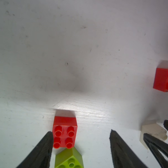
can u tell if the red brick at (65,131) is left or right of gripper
Looks like left.

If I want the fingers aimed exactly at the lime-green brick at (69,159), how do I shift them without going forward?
Roughly 0.019 meters left and 0.066 meters down.

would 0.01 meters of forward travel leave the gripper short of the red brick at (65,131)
yep

